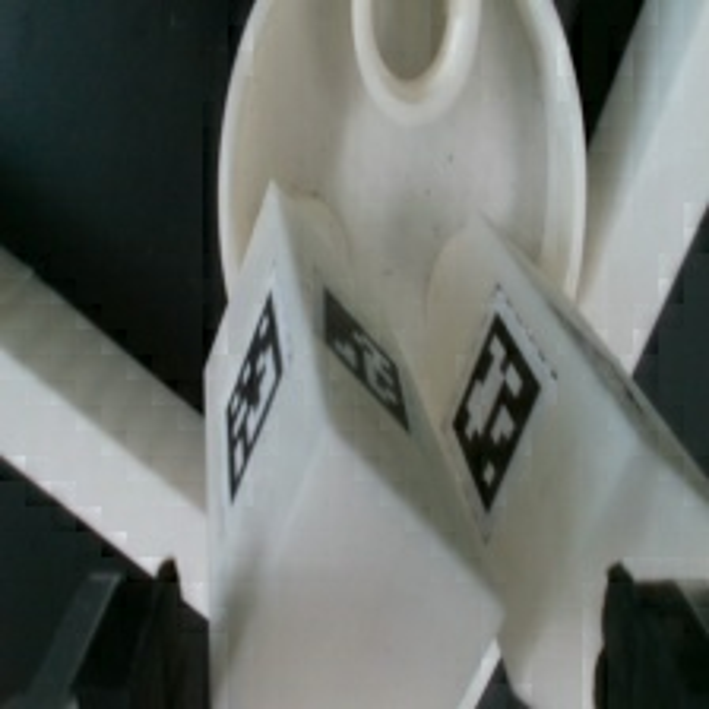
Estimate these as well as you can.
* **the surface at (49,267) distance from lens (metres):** 0.17
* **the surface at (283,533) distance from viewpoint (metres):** 0.08
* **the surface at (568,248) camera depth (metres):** 0.15
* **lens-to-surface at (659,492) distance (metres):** 0.09
